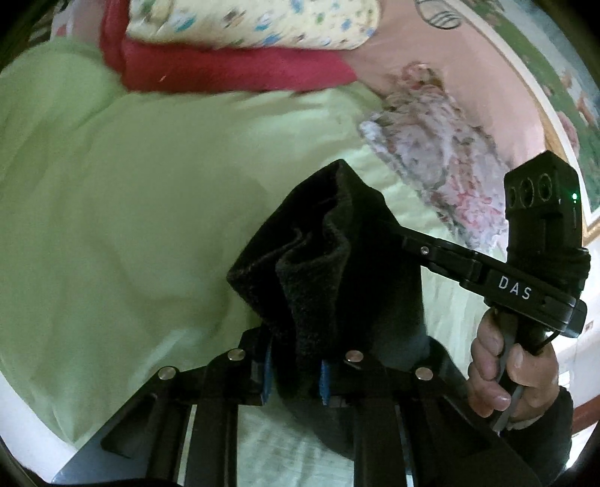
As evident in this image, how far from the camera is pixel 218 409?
0.173 feet

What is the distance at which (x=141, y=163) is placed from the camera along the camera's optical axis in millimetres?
144

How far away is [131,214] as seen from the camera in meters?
0.129

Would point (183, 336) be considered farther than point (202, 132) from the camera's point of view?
No

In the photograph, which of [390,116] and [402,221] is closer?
[402,221]

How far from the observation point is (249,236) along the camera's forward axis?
0.574 ft

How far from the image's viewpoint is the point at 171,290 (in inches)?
5.07

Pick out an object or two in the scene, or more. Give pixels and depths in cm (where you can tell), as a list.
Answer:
- green bedsheet [131, 224]: 12.7 cm
- floral cloth [443, 168]: 36.7 cm
- black pants [322, 258]

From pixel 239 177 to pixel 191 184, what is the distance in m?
0.045

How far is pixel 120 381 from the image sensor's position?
88 mm

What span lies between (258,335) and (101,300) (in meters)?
0.100

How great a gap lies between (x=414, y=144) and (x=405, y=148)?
2.1 centimetres

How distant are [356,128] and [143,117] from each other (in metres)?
0.352

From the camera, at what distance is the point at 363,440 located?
0.042 metres

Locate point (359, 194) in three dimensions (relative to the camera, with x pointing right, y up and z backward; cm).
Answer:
(4.2, 3.7, -14.3)

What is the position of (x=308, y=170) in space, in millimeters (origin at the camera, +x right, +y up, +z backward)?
(14, 90, -243)

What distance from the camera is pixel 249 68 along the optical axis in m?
0.235

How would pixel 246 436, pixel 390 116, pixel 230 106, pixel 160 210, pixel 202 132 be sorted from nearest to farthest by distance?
1. pixel 246 436
2. pixel 160 210
3. pixel 202 132
4. pixel 230 106
5. pixel 390 116
